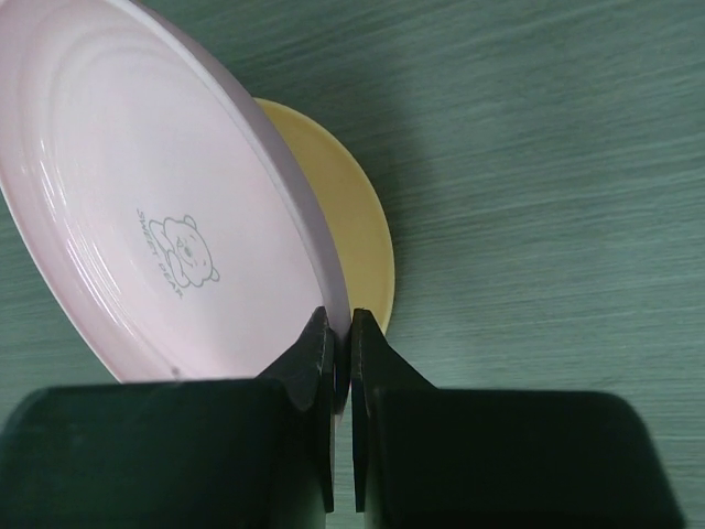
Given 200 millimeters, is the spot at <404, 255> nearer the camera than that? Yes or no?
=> No
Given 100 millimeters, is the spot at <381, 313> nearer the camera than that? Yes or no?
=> No
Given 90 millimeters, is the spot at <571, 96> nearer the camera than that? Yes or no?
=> No
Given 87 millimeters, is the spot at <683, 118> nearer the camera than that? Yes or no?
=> No
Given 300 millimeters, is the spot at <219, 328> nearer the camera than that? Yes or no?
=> Yes
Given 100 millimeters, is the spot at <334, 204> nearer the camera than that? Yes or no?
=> No
